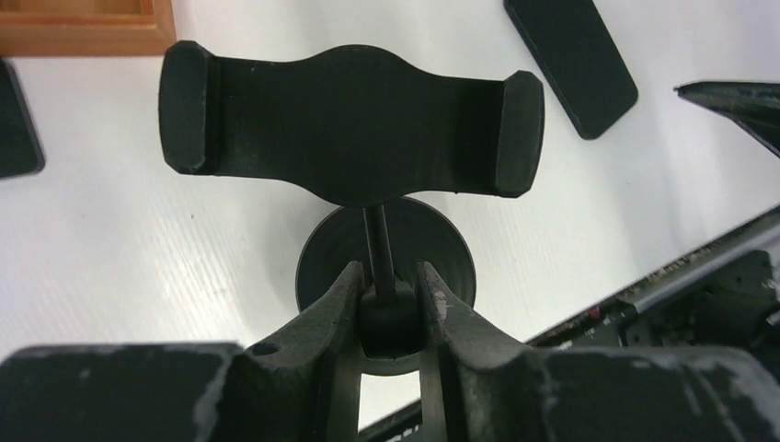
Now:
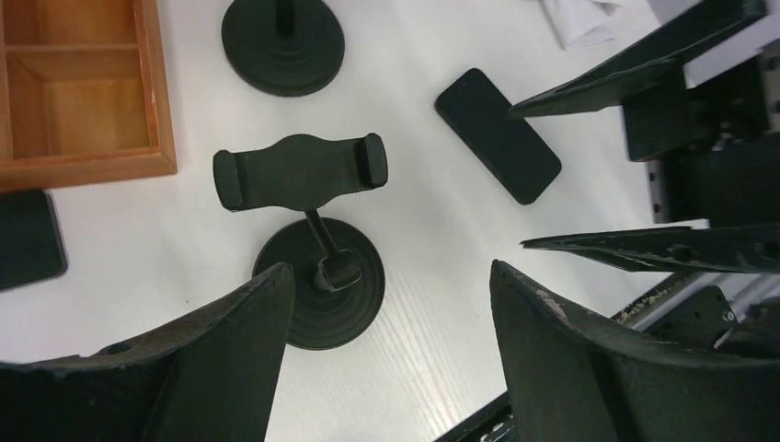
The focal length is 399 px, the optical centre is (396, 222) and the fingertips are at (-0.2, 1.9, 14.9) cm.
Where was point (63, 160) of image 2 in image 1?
[23, 20]
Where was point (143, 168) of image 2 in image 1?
[133, 43]
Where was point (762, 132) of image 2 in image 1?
out of view
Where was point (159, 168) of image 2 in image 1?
[155, 46]
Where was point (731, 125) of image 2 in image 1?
out of view
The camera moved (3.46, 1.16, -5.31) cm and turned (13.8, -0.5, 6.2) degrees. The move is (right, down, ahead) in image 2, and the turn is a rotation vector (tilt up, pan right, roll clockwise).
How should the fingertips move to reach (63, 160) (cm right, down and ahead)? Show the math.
In image 1: (23, 20)
Lens distortion: small, but the shift is too small to rely on once the turn is undone
Depth by eye ≈ 27.0 cm
Right of the camera ≈ -22.9 cm
Down from the camera ≈ -4.2 cm
Offset = (right, down, depth) − fingertips = (-22.9, -4.2, 27.0) − (-0.2, 1.9, 14.9) = (-22.7, -6.1, 12.1) cm
Between the fingers? no
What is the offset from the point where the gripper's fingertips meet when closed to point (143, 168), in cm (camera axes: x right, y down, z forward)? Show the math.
In image 1: (133, 43)
Lens distortion: small
Without the rotation = (133, 43) rotated by (-13.8, 0.5, -6.2) degrees = (143, 176)
Disparity in y = 176 − 168 = 8 px, too small to triangulate
Depth by eye ≈ 30.4 cm
Right of the camera ≈ -19.5 cm
Down from the camera ≈ -4.2 cm
Offset = (right, down, depth) − fingertips = (-19.5, -4.2, 30.4) − (-0.2, 1.9, 14.9) = (-19.3, -6.1, 15.5) cm
Between the fingers? no
